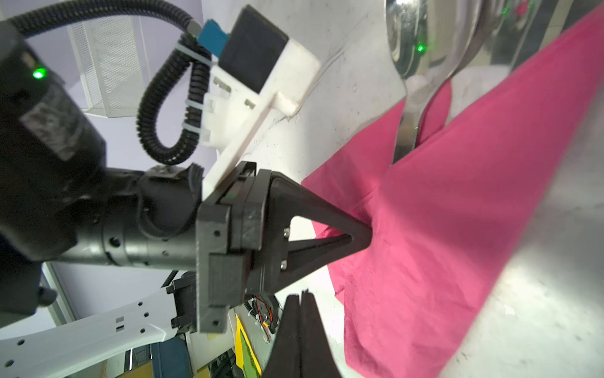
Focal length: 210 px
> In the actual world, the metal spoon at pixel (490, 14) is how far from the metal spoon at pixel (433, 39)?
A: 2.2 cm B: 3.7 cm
A
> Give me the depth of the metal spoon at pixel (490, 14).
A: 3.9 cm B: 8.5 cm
B
